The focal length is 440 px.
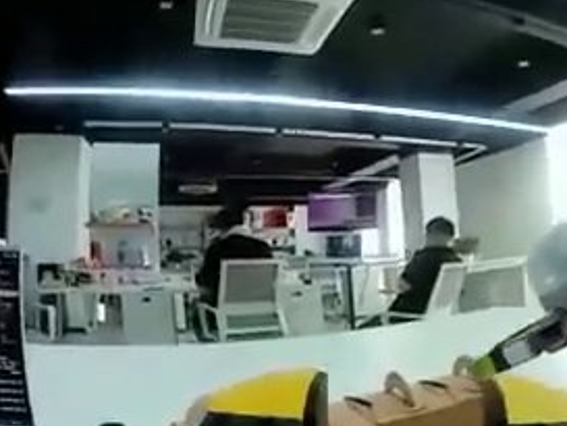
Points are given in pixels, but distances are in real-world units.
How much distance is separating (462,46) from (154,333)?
11.193 feet

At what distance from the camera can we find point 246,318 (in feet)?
9.547

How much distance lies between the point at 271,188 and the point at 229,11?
10.873 ft

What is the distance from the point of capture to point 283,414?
92 mm

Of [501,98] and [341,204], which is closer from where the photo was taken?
[341,204]

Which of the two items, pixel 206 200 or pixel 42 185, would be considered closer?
pixel 42 185

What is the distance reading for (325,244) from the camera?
12.367 feet

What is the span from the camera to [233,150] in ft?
18.671

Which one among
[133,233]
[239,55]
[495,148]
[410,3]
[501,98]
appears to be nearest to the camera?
[410,3]

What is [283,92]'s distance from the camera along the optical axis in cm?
415.6

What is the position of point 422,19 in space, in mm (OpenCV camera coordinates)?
(1010, -1474, 2982)

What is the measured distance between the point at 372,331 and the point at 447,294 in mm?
1630

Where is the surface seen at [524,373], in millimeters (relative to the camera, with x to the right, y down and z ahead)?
(420, 305, 675)

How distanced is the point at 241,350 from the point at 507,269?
12.549 ft

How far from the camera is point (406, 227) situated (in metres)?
5.397

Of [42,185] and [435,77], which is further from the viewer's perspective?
[42,185]

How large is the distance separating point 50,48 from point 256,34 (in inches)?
73.91

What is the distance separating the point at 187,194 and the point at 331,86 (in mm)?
2563

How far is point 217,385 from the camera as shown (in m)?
0.811

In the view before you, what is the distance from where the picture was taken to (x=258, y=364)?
972 mm

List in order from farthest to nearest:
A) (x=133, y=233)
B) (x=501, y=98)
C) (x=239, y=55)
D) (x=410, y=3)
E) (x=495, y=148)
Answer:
(x=495, y=148) > (x=501, y=98) > (x=133, y=233) > (x=239, y=55) > (x=410, y=3)

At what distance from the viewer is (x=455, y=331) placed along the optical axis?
3.765ft

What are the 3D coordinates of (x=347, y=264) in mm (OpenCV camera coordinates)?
(534, 439, 3655)
